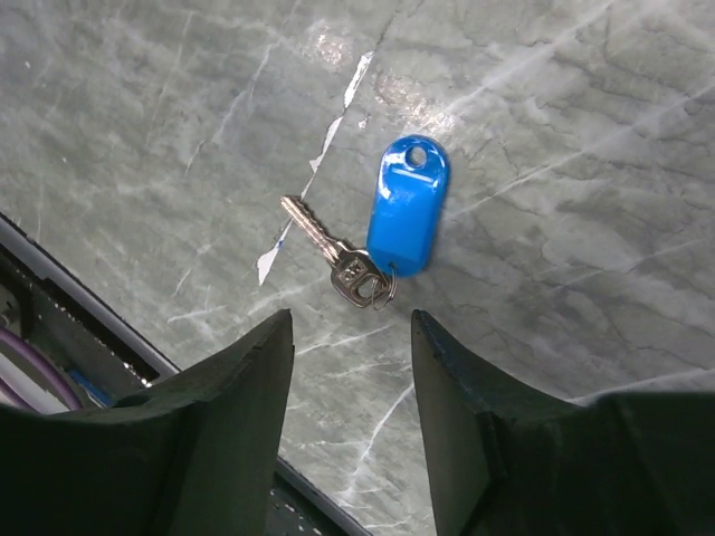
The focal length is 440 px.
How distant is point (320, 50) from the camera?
137 millimetres

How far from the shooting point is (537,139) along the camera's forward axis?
0.12m

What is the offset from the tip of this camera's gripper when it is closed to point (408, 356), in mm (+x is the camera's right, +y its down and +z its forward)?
(22, 18, 27)

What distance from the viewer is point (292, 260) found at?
0.18 m

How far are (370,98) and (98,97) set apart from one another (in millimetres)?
132

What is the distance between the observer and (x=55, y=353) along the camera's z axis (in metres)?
0.33

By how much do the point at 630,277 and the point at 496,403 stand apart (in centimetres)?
7.9

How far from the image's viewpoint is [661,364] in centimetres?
13.3

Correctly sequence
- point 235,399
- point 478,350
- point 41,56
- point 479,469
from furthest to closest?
point 41,56
point 478,350
point 235,399
point 479,469

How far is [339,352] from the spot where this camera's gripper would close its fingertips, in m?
0.05

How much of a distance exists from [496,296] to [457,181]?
41 millimetres

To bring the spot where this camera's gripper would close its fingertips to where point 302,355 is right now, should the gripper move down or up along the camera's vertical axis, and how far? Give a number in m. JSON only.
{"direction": "down", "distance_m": 0.023}

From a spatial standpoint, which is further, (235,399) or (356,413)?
(356,413)

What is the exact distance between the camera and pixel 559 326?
142 mm

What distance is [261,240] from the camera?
0.18 meters

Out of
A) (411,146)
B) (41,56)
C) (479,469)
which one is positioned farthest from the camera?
(41,56)

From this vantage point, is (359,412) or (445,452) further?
(359,412)

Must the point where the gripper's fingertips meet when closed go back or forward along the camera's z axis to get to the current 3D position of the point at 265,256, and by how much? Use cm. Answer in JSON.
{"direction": "forward", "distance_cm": 3.8}

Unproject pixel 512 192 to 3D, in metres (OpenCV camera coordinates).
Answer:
(0.044, -0.022, 0.130)

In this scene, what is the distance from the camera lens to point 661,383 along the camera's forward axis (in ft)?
0.44

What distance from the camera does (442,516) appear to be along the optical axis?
0.300 feet

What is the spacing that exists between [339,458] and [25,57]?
0.24 m

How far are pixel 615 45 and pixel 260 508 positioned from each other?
0.14 meters

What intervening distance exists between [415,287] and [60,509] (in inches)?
5.02

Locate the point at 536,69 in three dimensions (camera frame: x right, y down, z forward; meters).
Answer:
(0.045, -0.051, 0.114)

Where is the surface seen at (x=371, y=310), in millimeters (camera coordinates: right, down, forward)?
(2, 18, 174)

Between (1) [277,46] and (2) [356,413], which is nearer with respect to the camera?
(1) [277,46]
